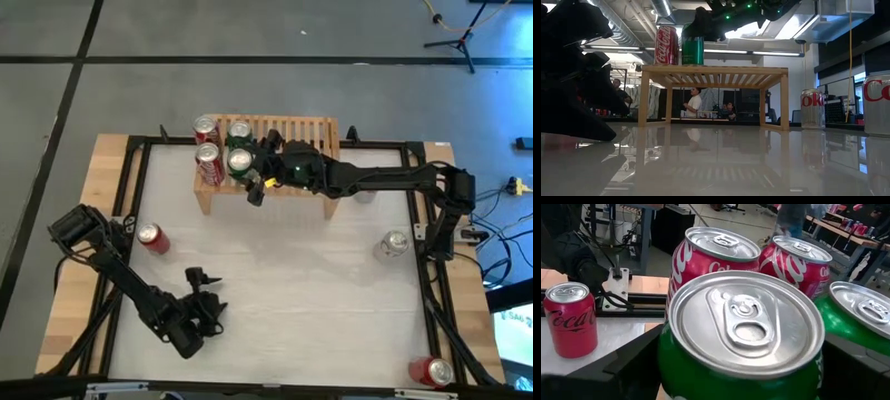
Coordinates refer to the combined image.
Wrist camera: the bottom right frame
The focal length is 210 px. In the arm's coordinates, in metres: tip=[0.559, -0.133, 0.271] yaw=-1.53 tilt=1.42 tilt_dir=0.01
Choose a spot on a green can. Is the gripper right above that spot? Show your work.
Green can: at (744, 353)
Going straight down, the gripper lands at: (734, 336)
Gap right in the image ~ -0.007 m (as if seen from straight overhead; perspective puts the point's pixel right of the landing spot)
Gap up in the image ~ -0.037 m
Image right, in the arm's axes = (cos(yaw), sin(yaw)) = (cos(-1.53), sin(-1.53)) = (0.041, -0.999)
Image up, in the arm's axes = (-sin(yaw), cos(yaw)) = (0.999, 0.041)
Move = gap right * image right + gap up * image up = -0.007 * (0.041, -0.999) + (-0.037) * (0.999, 0.041) = (-0.037, 0.005) m
New position = tip + move = (0.559, -0.133) + (-0.037, 0.005) = (0.522, -0.128) m
Distance to move = sqrt((-0.037)**2 + 0.005**2) = 0.037 m
Lined up (within 0.02 m)? 0.037 >= 0.02, so no
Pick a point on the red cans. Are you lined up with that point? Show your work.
Red cans: at (715, 256)
Going straight down, the gripper lands at: (734, 336)
Gap right in the image ~ -0.018 m
Gap up in the image ~ 0.036 m
Image right, in the arm's axes = (cos(yaw), sin(yaw)) = (cos(-1.53), sin(-1.53)) = (0.041, -0.999)
Image up, in the arm's axes = (-sin(yaw), cos(yaw)) = (0.999, 0.041)
Move = gap right * image right + gap up * image up = -0.018 * (0.041, -0.999) + 0.036 * (0.999, 0.041) = (0.035, 0.019) m
New position = tip + move = (0.559, -0.133) + (0.035, 0.019) = (0.594, -0.114) m
Distance to move = sqrt(0.035**2 + 0.019**2) = 0.040 m
Lined up (within 0.02 m)? 0.040 >= 0.02, so no
